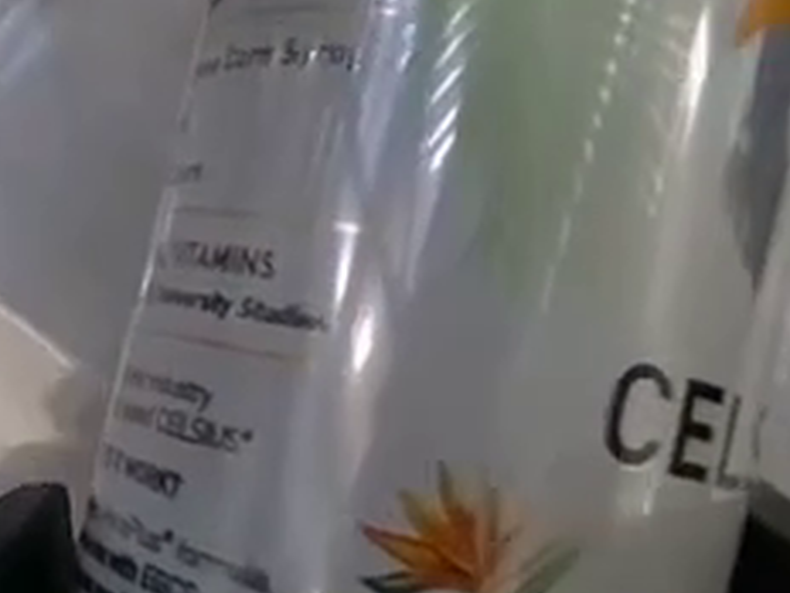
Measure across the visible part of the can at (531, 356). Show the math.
True span: about 4.9 cm
Edge pixels: (149, 279), (757, 402)
Span in pixels = sqrt((757 - 149)^2 + (402 - 279)^2) = 620 px
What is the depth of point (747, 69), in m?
0.084
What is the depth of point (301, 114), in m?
0.083
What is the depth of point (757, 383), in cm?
8.7
